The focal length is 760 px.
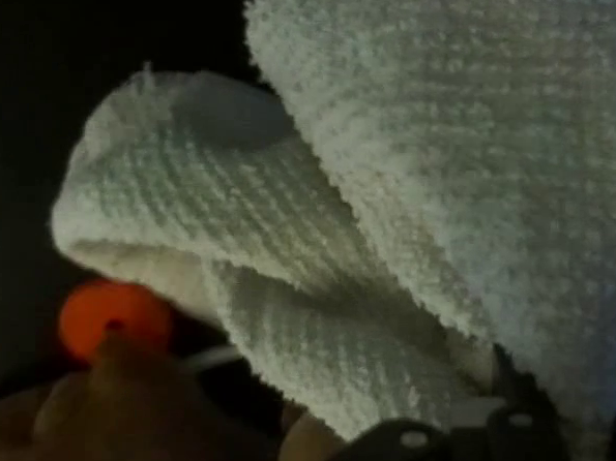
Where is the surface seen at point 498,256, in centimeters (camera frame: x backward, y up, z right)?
(-13.2, -0.5, 3.4)

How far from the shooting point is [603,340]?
130mm

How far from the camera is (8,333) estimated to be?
28.6 centimetres

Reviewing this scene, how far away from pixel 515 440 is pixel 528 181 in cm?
4.7

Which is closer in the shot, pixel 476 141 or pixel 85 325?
pixel 476 141

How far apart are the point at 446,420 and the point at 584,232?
0.047 meters

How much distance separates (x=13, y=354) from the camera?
0.951 ft

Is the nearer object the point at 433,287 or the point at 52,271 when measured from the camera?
the point at 433,287

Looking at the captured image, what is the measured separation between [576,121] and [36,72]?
17.7 cm

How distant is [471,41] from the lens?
0.457 ft

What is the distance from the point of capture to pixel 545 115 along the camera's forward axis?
135mm

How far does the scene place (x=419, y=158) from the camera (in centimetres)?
13.8

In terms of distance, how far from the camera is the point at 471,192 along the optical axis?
0.135 m

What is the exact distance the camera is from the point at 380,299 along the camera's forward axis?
0.540 feet

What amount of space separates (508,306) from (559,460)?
1.27 inches

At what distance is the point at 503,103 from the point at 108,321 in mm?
179

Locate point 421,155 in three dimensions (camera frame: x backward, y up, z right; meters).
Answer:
(-0.138, 0.014, 0.021)

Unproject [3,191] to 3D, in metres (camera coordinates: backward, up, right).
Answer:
(-0.266, 0.012, -0.097)

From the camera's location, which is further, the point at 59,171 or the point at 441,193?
the point at 59,171

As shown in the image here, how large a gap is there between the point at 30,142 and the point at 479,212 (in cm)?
17.3

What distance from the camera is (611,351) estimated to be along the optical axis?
130 mm
